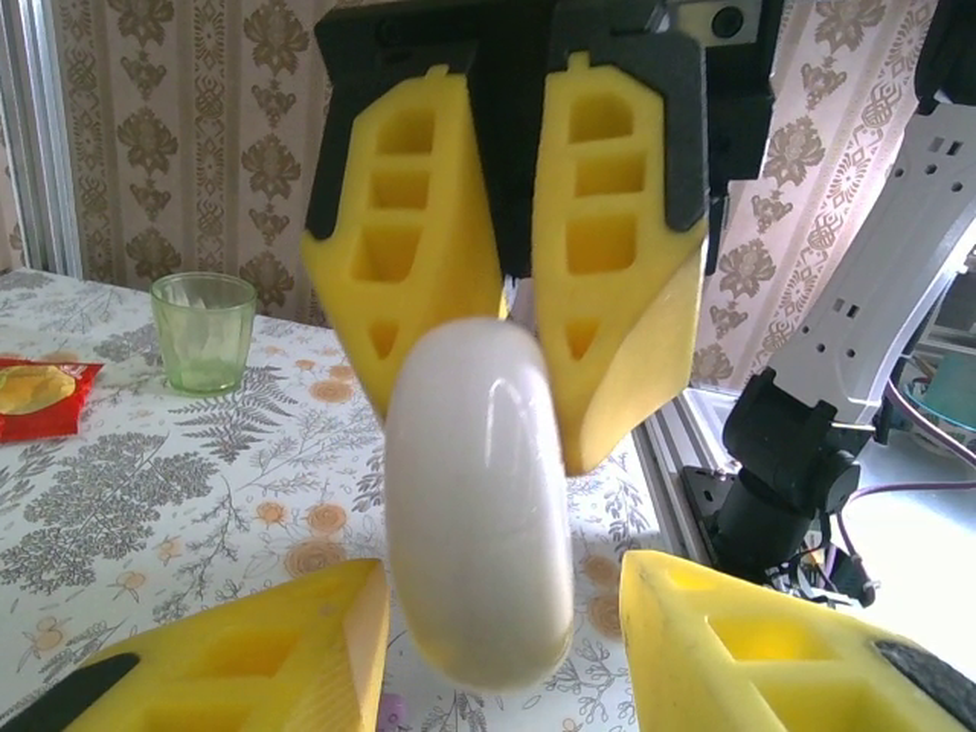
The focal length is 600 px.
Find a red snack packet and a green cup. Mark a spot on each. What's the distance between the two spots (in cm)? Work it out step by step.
Red snack packet: at (41, 395), depth ≈ 45.2 cm
Green cup: at (191, 321), depth ≈ 47.7 cm
Gap across the image ≈ 11.9 cm
Depth gap = 47.7 − 45.2 = 2.5 cm
Distance = √(gap across the image² + depth gap²) = √(11.9² + 2.5²) = 12.2 cm
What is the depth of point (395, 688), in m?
0.322
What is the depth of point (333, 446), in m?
0.501
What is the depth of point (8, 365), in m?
0.479
